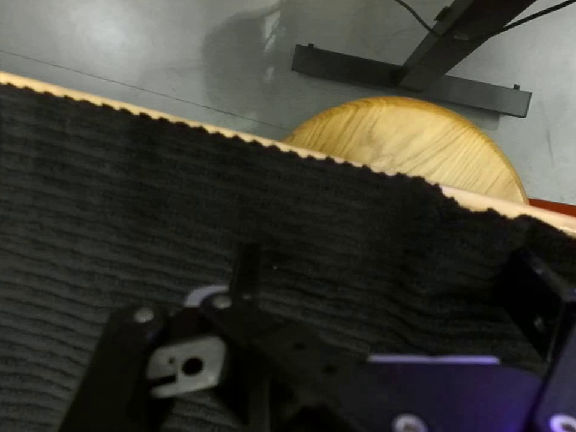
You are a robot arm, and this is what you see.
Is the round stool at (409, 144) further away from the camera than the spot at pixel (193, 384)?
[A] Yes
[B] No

A

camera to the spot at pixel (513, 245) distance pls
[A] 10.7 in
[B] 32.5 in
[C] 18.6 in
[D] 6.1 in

D

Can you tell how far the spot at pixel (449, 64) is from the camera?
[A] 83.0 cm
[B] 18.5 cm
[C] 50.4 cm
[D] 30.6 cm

A

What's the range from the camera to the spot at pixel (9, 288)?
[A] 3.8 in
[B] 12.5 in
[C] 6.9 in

C

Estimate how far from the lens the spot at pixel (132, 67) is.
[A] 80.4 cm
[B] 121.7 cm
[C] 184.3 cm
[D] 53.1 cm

B

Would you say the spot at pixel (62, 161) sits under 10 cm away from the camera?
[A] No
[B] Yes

A

